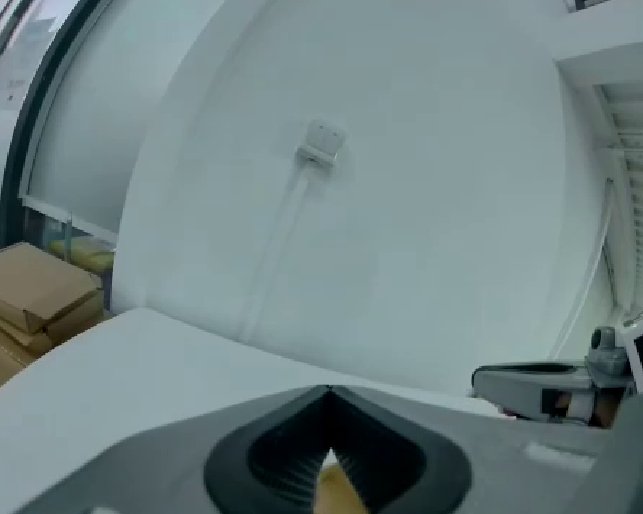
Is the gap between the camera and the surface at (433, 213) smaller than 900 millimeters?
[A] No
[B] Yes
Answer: [B] Yes
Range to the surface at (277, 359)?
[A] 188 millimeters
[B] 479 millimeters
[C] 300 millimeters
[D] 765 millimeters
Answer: [B] 479 millimeters
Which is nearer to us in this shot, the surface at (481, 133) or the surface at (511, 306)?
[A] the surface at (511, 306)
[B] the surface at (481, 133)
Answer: [B] the surface at (481, 133)
